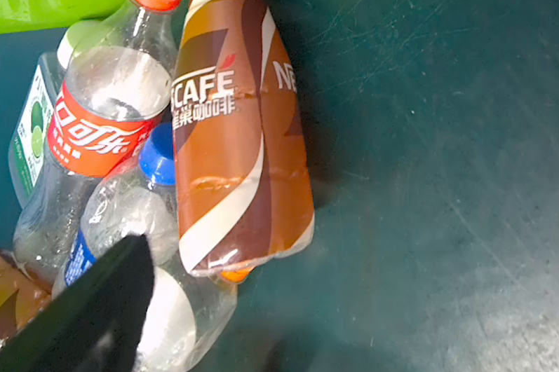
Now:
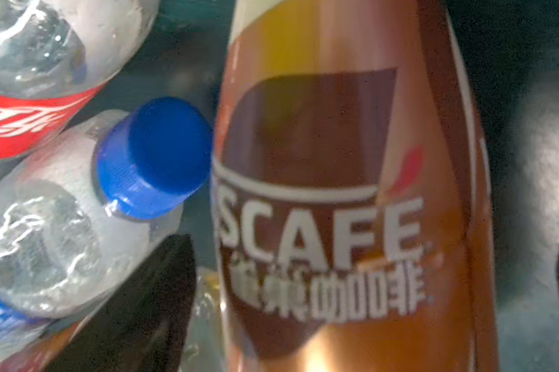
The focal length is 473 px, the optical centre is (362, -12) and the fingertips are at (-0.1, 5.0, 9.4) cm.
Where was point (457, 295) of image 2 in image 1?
[250, 108]
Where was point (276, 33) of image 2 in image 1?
[192, 25]
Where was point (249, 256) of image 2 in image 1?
[176, 107]
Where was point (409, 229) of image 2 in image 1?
[227, 81]
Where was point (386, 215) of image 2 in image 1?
[218, 76]
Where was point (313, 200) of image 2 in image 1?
[193, 75]
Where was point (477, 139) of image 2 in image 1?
[269, 58]
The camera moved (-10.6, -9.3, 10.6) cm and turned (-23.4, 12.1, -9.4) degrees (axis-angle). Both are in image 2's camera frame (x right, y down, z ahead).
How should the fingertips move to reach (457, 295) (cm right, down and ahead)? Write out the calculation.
In image 1: (250, 108)
Lens distortion: small
Corrected for the turn = (250, 108) rotated by (23.4, -12.1, 9.4) degrees = (135, -117)
Shift in y = -117 - 295 = -412 px
Pixels from centre = -117 - (-12) = -105 px
Depth = (focal length * move down - pixels from centre * move ahead) / shift = (473 * (-9.3) - (-105) * 10.6) / (-412) = (-4398.9 - (-1113)) / (-412) = -3285.9 / (-412) = 8.0 cm
Right of the camera: about 1.6 cm
Down from the camera: about 4.9 cm
Offset = (right, down, depth) - fingertips = (1.6, 4.9, 8.0) - (-0.1, 5.0, 9.4) = (1.7, -0.1, -1.4) cm
Between the fingers? yes
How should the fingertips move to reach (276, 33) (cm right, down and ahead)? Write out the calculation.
In image 1: (192, 25)
Lens distortion: small
Corrected for the turn = (192, 25) rotated by (23.4, -12.1, 9.4) degrees = (63, -226)
Shift in y = -226 - 33 = -259 px
Pixels from centre = -226 - (-12) = -214 px
Depth = (focal length * move down - pixels from centre * move ahead) / shift = (473 * (-9.3) - (-214) * 10.6) / (-259) = (-4398.9 - (-2268.4)) / (-259) = -2130.5 / (-259) = 8.2 cm
Right of the camera = (x - centre x) * depth / focal length = (276 - 362) * 8.2 / 473 = -1.5 cm
Down from the camera = (y - centre y) * depth / focal length = (33 - (-12)) * 8.2 / 473 = 0.8 cm
Offset = (right, down, depth) - fingertips = (-1.5, 0.8, 8.2) - (-0.1, 5.0, 9.4) = (-1.4, -4.2, -1.2) cm
Between the fingers? no
